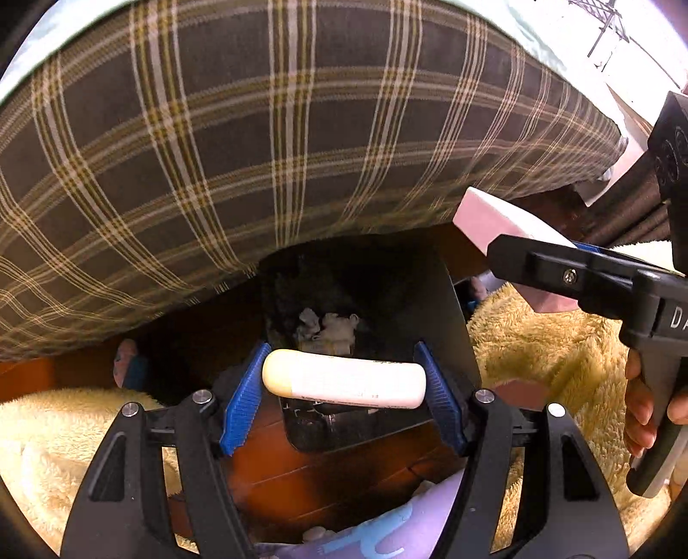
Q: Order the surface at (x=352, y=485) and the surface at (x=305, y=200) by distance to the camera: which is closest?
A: the surface at (x=305, y=200)
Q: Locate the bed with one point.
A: (x=267, y=142)
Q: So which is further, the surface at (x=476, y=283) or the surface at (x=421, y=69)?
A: the surface at (x=476, y=283)
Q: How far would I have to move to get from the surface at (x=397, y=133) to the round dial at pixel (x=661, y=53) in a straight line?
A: not in view
